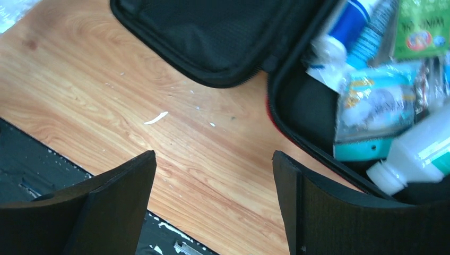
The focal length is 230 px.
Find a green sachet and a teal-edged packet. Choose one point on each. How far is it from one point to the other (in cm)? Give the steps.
Green sachet: pixel (422, 37), depth ≈ 18.0 cm
Teal-edged packet: pixel (375, 115), depth ≈ 21.2 cm
Offset across the image ≈ 6.2 cm
Depth offset = 21.2 − 18.0 = 3.2 cm
Straight-line distance = √(offset across the image² + depth offset²) = √(6.2² + 3.2²) = 7.0 cm
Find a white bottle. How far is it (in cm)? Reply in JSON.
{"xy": [416, 163], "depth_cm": 19.2}
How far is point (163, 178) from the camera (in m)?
0.29
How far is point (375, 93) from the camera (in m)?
0.21
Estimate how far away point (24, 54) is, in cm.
31.4
